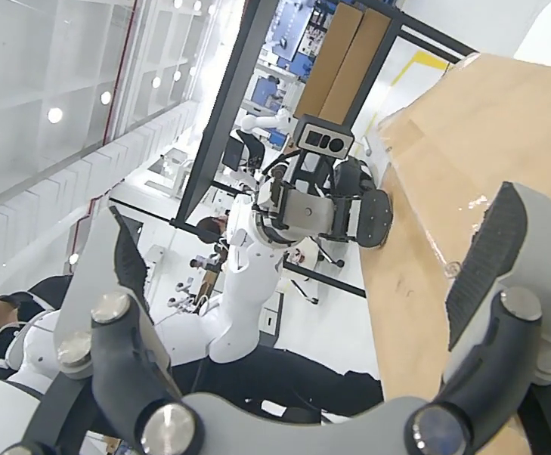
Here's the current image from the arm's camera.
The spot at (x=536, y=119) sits 18.2 centimeters from the camera.
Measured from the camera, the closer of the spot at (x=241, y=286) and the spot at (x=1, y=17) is the spot at (x=241, y=286).
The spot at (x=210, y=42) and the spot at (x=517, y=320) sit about 651.6 centimeters from each other.
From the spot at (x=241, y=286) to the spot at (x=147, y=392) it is 53.2 centimeters.
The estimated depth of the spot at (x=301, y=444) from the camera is 6.5 centimeters.
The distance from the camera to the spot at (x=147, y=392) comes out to 7.4 centimeters.
